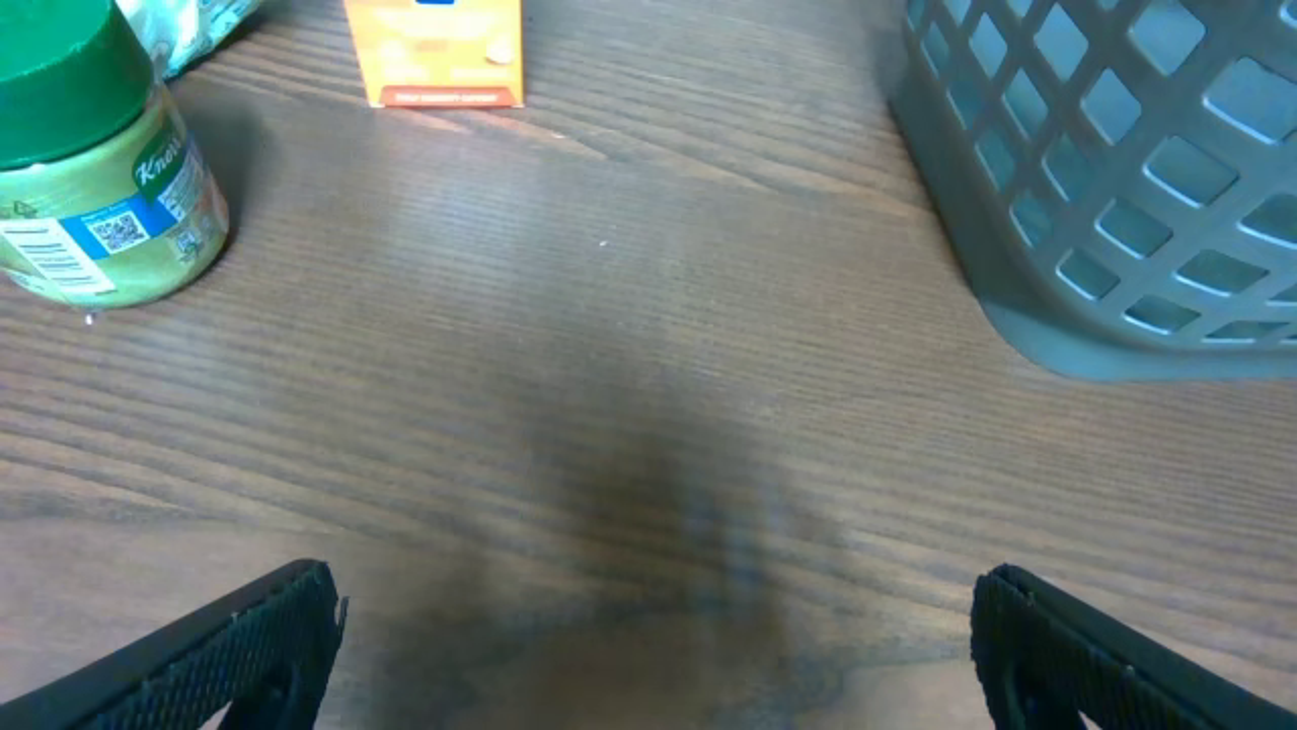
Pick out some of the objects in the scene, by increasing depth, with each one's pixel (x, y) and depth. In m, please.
jar with green lid: [108, 199], 0.187 m
orange box: [422, 53], 0.271 m

